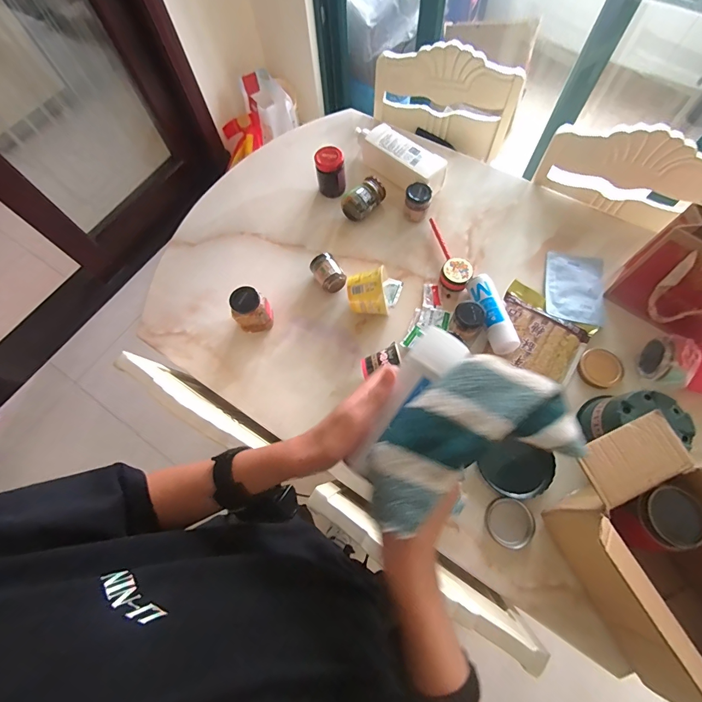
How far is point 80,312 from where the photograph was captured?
162.1cm

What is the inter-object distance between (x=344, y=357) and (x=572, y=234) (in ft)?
1.939

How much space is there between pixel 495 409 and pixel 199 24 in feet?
6.622

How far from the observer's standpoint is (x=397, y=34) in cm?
164.5

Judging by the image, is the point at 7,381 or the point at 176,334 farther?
the point at 7,381

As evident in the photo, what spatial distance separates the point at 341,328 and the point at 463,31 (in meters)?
1.612

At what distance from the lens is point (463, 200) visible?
887 mm

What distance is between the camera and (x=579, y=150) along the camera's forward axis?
83.1 centimetres

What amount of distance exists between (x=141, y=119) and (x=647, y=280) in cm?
199.8

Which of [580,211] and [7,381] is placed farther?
[7,381]

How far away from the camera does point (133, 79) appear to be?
157.6 cm

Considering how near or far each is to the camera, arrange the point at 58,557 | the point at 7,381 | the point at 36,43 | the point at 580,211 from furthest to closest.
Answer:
the point at 36,43 > the point at 7,381 > the point at 580,211 > the point at 58,557

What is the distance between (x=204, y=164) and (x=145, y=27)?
515 mm

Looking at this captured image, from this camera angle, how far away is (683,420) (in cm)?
57.3

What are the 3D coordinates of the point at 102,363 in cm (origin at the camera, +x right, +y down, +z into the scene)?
(-106.7, 5.5, 157.9)

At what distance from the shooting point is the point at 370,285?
2.321 feet

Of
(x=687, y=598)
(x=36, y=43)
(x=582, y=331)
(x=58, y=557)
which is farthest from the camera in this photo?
(x=36, y=43)

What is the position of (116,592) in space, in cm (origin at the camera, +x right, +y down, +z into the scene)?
(-15.1, 15.6, 23.7)

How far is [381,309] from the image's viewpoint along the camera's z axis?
2.405ft

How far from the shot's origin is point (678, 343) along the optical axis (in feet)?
2.112

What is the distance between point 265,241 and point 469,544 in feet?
2.458

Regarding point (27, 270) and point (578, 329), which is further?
point (27, 270)

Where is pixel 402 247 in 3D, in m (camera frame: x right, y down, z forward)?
(0.119, -0.237, 0.845)
